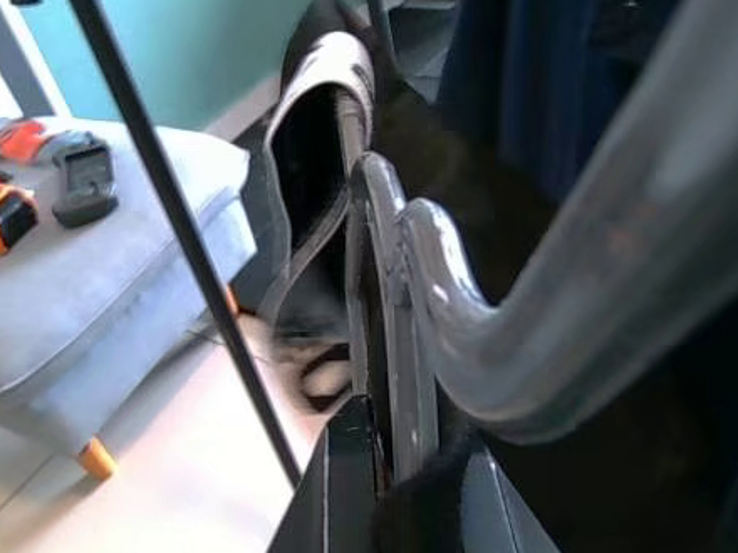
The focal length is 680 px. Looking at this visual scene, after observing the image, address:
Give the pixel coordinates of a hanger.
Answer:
(468,319)

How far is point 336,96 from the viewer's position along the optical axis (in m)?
0.14

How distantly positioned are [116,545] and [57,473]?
18.6cm

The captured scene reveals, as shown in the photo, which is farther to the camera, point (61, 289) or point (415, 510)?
point (61, 289)

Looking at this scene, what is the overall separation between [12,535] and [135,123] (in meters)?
0.80

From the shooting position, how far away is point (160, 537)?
2.965 feet

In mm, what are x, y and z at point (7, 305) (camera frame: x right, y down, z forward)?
(-433, 35, 781)

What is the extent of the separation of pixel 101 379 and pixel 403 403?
0.86m

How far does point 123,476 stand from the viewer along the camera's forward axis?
990mm

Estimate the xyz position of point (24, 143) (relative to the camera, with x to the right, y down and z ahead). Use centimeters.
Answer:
(-54.5, -21.0, 104.4)

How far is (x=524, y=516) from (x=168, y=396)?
109.9cm

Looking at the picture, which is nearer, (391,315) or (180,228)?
(391,315)

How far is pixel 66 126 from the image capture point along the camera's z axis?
109.2 centimetres

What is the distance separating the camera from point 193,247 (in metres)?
0.47

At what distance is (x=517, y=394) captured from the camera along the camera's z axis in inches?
2.49

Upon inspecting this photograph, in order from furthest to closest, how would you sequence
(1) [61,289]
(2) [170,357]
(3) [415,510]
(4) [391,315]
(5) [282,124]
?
(2) [170,357] → (1) [61,289] → (5) [282,124] → (4) [391,315] → (3) [415,510]

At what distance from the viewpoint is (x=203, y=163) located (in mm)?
981

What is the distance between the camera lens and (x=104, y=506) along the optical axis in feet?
3.13
